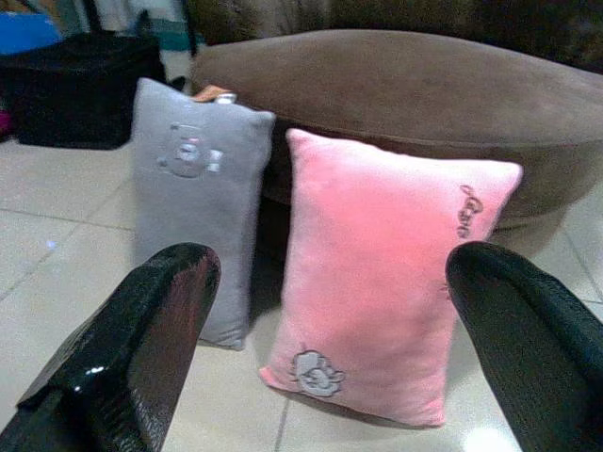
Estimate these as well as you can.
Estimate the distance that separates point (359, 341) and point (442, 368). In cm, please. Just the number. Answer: 13.7
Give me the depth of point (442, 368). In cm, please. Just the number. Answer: 54.1
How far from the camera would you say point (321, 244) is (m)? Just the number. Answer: 0.494
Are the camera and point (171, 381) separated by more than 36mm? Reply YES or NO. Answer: YES.
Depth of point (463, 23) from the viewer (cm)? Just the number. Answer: 87.8
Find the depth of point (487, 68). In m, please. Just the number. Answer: 0.587
